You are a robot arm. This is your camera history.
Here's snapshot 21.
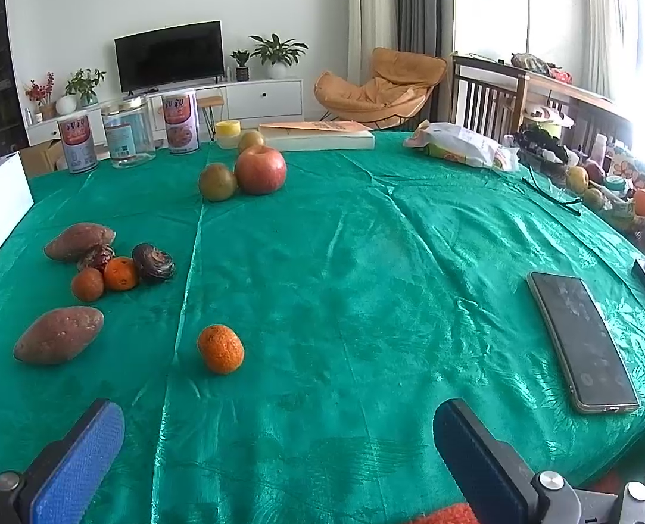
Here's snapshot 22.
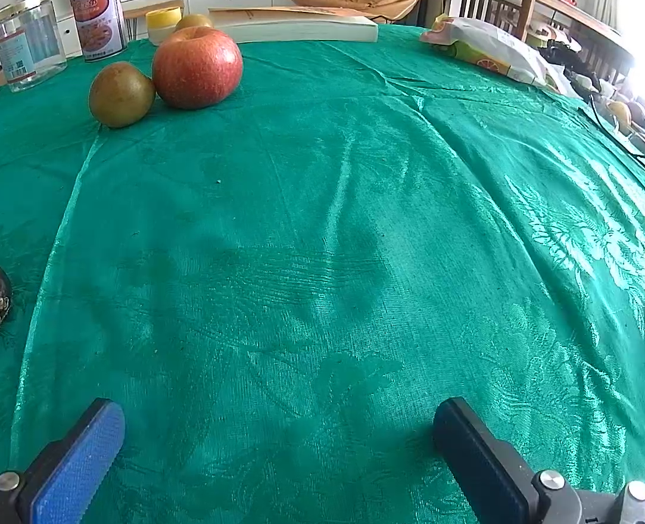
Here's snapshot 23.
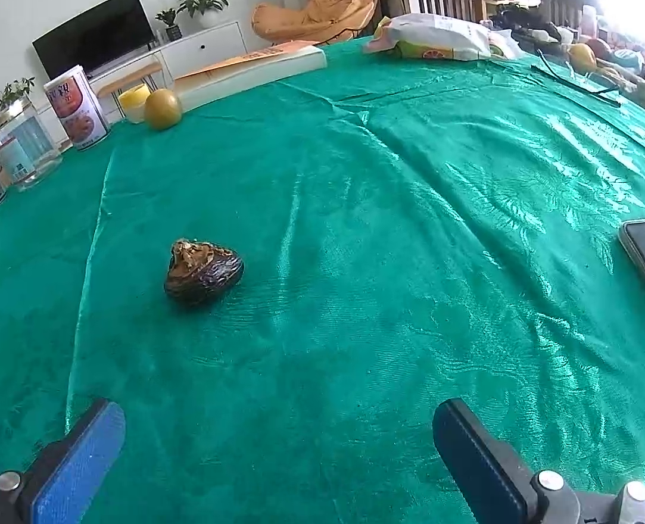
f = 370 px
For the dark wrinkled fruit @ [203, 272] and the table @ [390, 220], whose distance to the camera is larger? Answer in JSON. {"result": "table"}
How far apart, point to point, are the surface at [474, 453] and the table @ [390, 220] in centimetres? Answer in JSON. {"result_cm": 14.5}
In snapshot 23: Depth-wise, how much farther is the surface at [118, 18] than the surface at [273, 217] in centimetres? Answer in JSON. {"result_cm": 173.2}
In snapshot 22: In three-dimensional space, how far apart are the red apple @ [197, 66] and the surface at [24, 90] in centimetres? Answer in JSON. {"result_cm": 32.2}
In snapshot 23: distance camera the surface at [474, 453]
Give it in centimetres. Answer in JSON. {"result_cm": 8.0}
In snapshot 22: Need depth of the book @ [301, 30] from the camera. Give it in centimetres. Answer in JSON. {"result_cm": 37.8}
